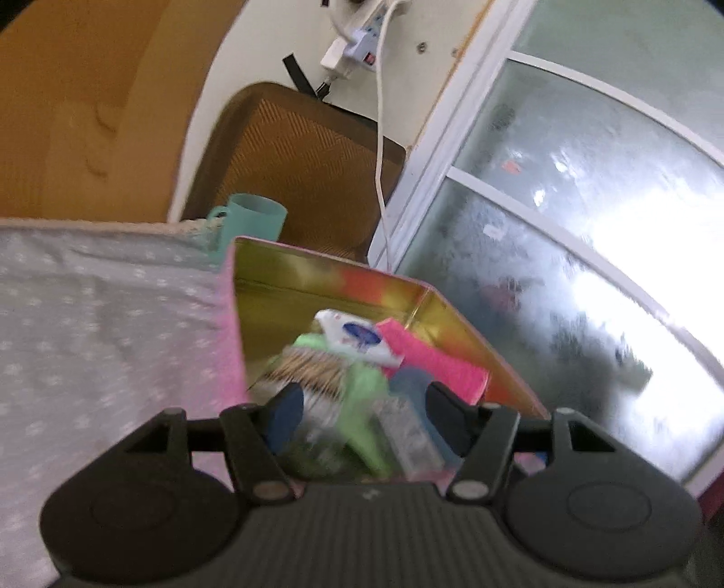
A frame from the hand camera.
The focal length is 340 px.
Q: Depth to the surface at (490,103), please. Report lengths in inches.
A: 19.5 inches
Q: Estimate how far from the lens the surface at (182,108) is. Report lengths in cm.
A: 28.9 centimeters
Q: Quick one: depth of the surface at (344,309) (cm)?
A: 46.2 centimeters
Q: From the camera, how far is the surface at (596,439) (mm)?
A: 67 millimeters
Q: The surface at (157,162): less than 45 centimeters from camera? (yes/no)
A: yes
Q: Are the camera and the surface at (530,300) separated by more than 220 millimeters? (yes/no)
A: yes
